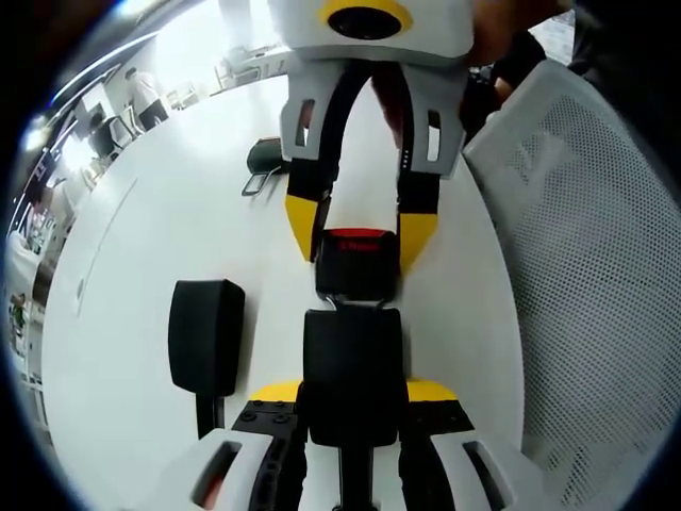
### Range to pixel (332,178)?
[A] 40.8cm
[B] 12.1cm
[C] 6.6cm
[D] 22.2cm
B

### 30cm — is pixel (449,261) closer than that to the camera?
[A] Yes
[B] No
A

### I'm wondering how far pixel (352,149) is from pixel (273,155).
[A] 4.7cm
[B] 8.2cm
B

